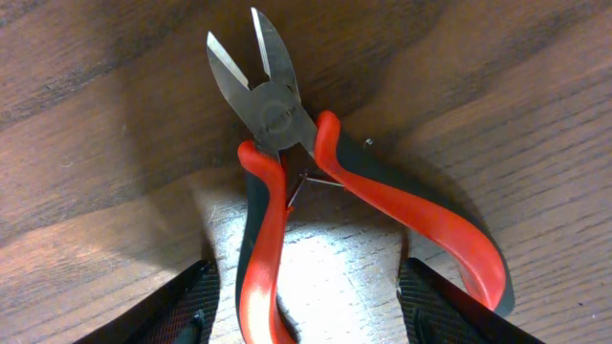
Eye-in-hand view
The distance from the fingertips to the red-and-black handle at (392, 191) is 0.042 m.
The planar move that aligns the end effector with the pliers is 0.008 m to the left and 0.055 m up.
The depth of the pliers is 0.072 m.
